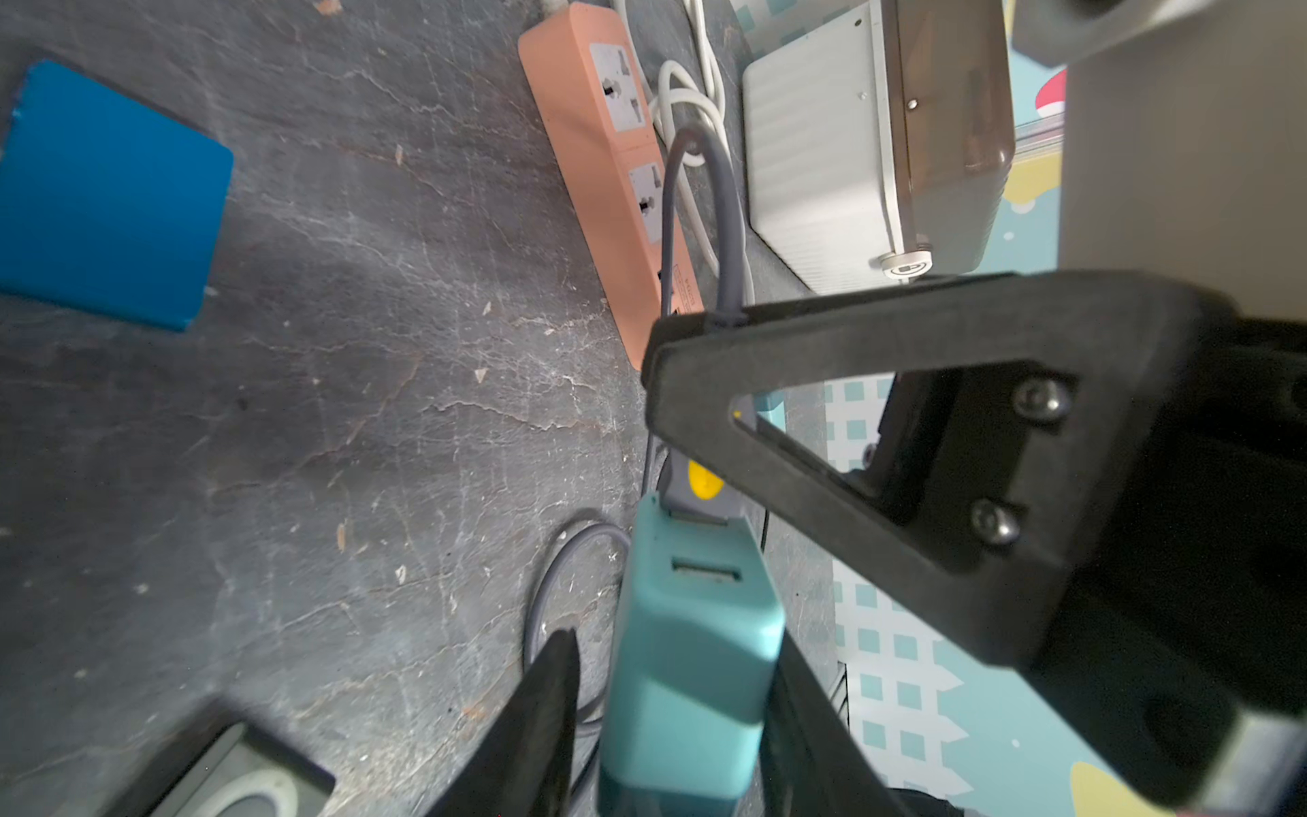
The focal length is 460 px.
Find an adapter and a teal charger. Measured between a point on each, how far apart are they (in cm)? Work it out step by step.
Adapter: pixel (578, 58), depth ~ 19.0 cm
Teal charger: pixel (701, 614), depth ~ 6.9 cm
Gap across the image ~ 16.8 cm
Depth gap = 19.0 - 6.9 = 12.1 cm
Total distance = sqrt(gap across the image**2 + depth gap**2) = sqrt(16.8**2 + 12.1**2) = 20.7 cm
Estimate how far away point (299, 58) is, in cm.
12.5
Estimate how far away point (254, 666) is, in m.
0.108
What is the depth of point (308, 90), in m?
0.127
